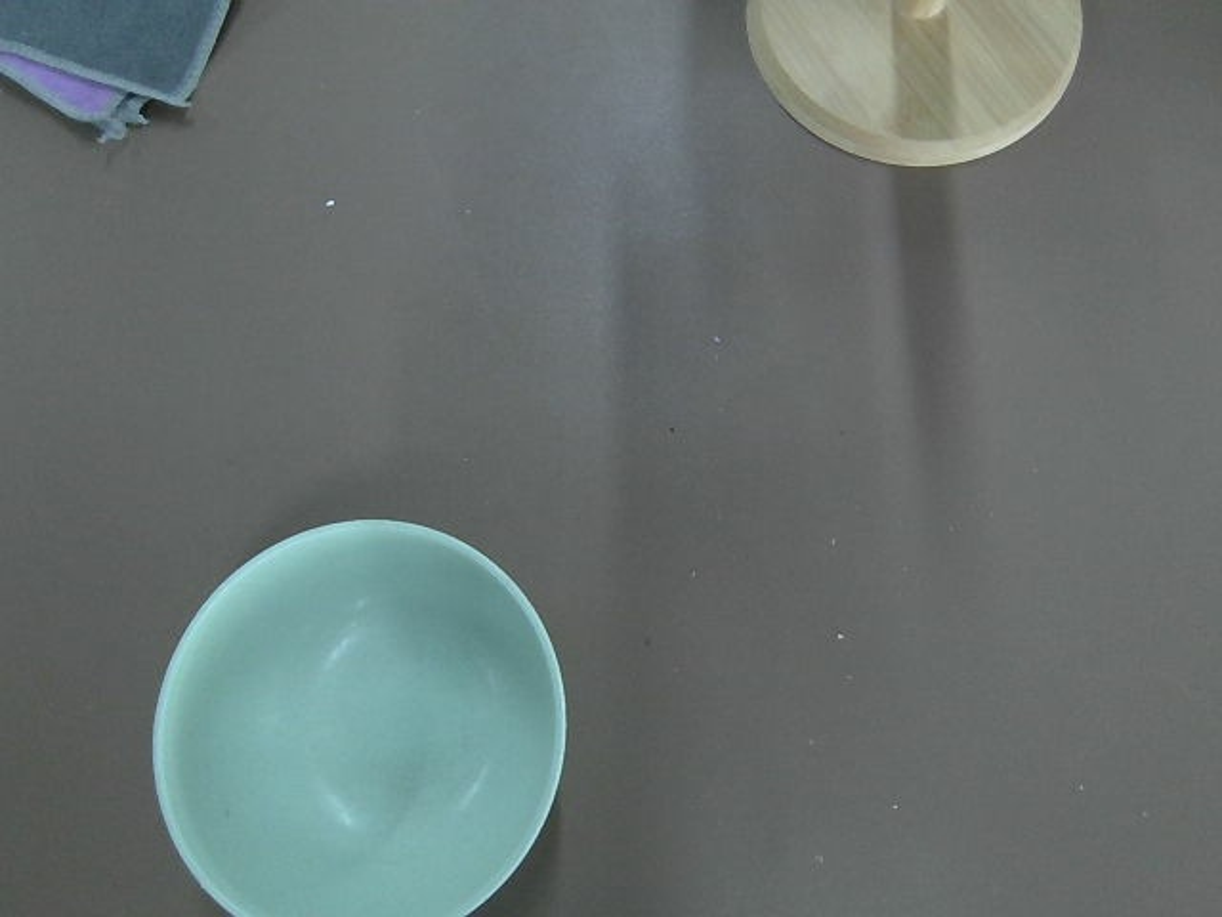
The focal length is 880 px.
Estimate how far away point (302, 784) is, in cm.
32.6
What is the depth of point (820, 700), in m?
0.339
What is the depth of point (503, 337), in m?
0.378
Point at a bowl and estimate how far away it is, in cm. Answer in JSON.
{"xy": [358, 726], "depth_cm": 33.6}
